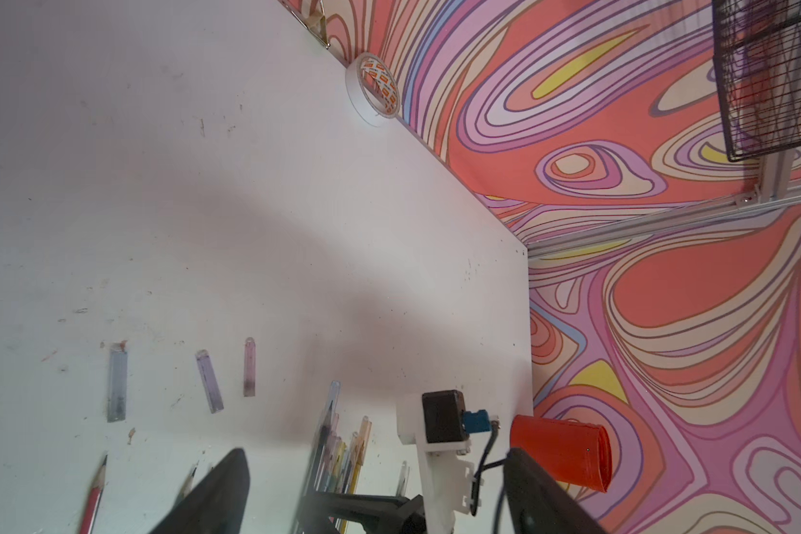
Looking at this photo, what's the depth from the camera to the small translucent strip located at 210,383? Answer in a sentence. I'd estimate 28.4 centimetres.
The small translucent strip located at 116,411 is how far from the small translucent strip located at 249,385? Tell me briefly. Straight line: 9.9 centimetres.
